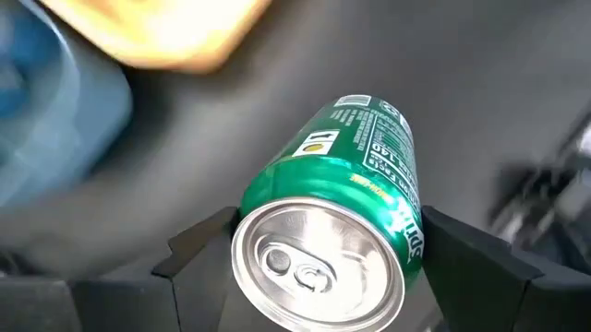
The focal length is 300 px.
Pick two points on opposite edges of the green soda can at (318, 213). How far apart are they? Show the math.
True size ≈ 5.7 cm
Edges: (238, 213), (420, 213)
Apparent size = 420 - 238 = 182 px
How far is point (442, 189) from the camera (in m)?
0.35
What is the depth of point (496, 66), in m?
0.33
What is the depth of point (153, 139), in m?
0.33
